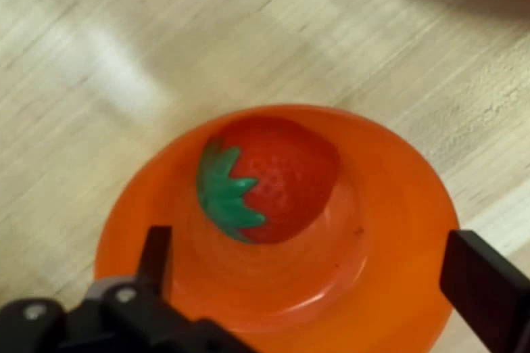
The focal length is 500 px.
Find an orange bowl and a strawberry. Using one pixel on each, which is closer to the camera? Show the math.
Orange bowl: pixel (330, 295), depth ≈ 20.6 cm
Strawberry: pixel (267, 172), depth ≈ 16.7 cm
Comparison: 16.7 < 20.6
Closer: strawberry
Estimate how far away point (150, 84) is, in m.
0.182
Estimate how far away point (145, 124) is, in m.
0.186
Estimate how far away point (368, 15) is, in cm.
17.8
